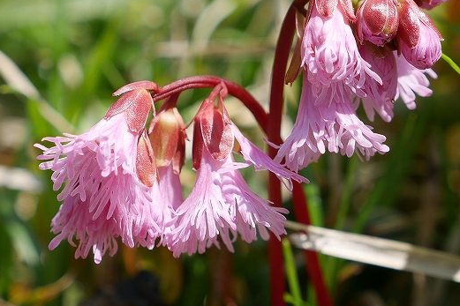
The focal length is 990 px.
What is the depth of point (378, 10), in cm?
10.9
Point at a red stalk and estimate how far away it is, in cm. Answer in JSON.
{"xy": [302, 218], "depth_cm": 12.9}
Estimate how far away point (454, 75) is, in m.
0.189
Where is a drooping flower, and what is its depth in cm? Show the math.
Location: (104, 180)
Edges: (95, 261), (119, 91)
Size in the image = √((119 − 95)² + (261 − 91)²) = 172 px
Physical size ≈ 2.0 cm
Depth = focal length × physical size / size in the image = 990 × 2.0 / 172 = 11.5 cm
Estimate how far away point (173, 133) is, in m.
0.118
